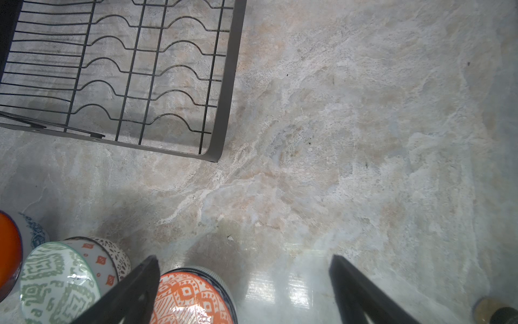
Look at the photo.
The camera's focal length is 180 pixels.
Sliding the camera sideways to get the dish rack at [117, 72] out of the shot quickest, which way should it move, right or left?
Options: right | left
Answer: right
Which image half, left or right, should the arm drop a lid in so it is on the other side from the part of the dish rack at [117, 72]?
Options: left | right
Answer: right
If the camera pans steadily, which direction, left or right, keeps the grey-green patterned bowl at [60, 289] in view the longest?
Options: left | right
Answer: left
Looking at this photo's reflection in a mirror, which side of the picture is the grey-green patterned bowl at [60, 289] on, right or left?
Options: left | right
Answer: right
